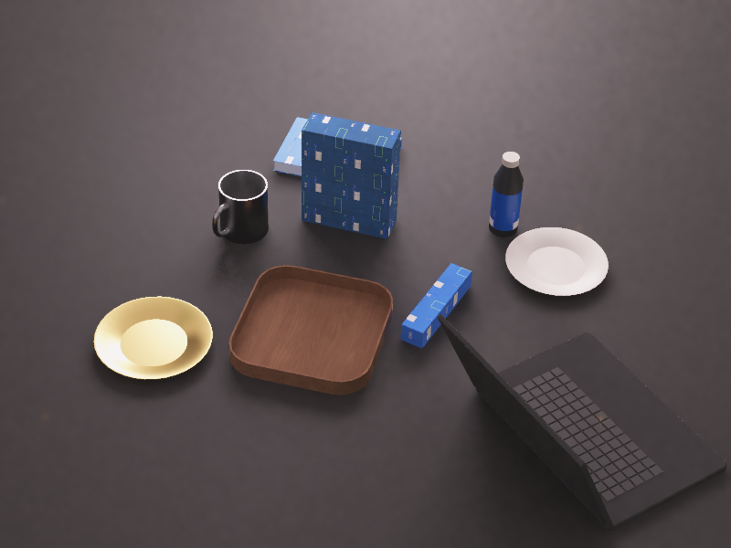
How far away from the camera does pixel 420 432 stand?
246.4cm

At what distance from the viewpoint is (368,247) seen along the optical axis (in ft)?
9.150

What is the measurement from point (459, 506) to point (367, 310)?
17.50 inches

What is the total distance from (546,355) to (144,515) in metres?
0.714

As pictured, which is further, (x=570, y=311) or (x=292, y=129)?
(x=292, y=129)

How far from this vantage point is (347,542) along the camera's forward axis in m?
2.299

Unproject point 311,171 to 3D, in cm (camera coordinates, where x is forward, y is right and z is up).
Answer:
(275.3, -9.6, 18.1)

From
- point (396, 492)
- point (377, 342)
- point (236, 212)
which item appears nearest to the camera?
point (396, 492)

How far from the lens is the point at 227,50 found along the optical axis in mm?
3233

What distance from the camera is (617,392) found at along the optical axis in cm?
252.3

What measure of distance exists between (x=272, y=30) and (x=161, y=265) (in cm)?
76.2

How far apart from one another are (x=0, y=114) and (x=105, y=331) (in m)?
0.675

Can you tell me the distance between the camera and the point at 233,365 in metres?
2.559

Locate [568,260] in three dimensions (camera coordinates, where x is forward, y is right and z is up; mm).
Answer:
(2769, 361, 23)

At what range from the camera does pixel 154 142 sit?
2.997 meters

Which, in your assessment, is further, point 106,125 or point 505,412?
point 106,125

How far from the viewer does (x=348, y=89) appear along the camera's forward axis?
10.307ft
